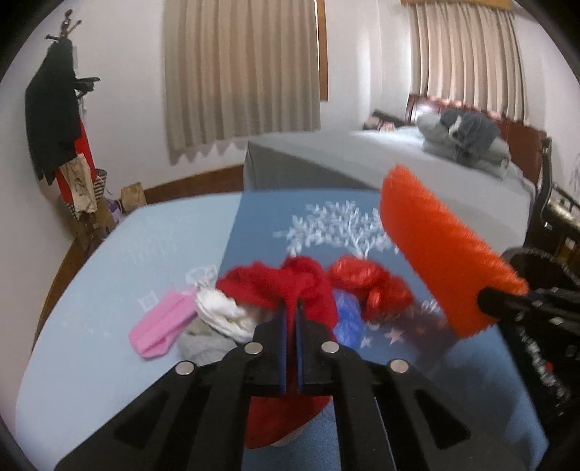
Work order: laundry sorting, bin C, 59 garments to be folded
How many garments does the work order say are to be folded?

59 garments

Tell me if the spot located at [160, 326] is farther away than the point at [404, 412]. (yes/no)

Yes.

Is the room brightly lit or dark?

Brightly lit

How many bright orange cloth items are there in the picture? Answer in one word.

One

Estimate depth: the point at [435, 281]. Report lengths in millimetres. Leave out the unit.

138

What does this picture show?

A black gripper reaches over a table with a pile of colourful cloth items on it, in a room with a bed and pale curtains behind.

